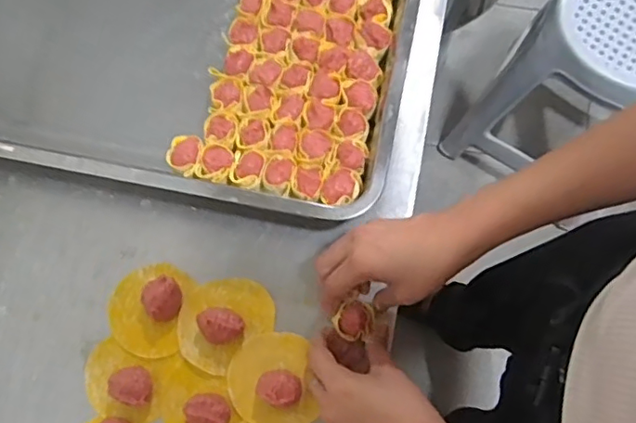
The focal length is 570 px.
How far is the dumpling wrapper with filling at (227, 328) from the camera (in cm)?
48.9
